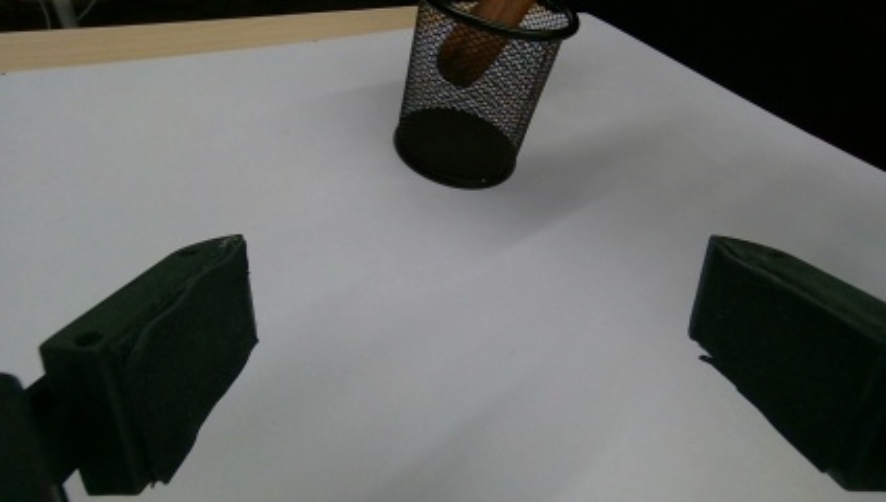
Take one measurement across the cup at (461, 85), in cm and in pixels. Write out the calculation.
Real span ≈ 7.4 cm
Opposite edges: (409, 75), (538, 100)
Apparent span = √((538 - 409)² + (100 - 75)²) = 131 px
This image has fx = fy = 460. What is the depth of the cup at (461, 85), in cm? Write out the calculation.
Depth = focal length × real span / apparent span = 460 × 7.4 / 131 = 26.0 cm
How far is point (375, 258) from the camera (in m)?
0.23
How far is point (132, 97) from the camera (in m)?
0.27
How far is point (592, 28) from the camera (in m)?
0.55
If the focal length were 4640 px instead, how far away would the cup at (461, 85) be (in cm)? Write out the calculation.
Depth = focal length × real span / apparent span = 4640 × 7.4 / 131 = 262.1 cm
